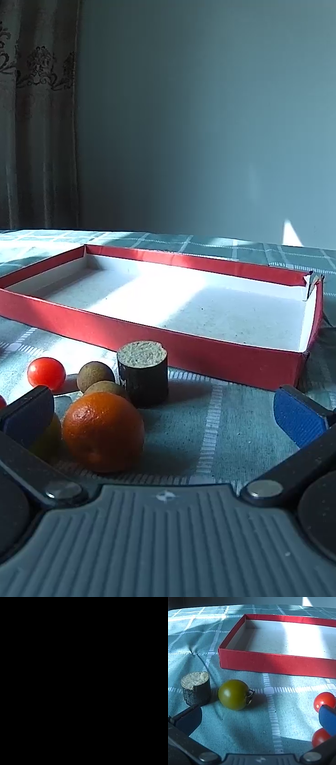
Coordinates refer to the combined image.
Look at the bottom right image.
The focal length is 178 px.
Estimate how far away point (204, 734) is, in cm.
16.0
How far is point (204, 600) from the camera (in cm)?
119.3
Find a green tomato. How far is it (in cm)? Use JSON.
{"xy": [234, 694], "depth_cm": 18.1}
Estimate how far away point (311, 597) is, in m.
1.06
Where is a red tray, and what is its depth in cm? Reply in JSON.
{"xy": [313, 665], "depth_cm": 23.8}
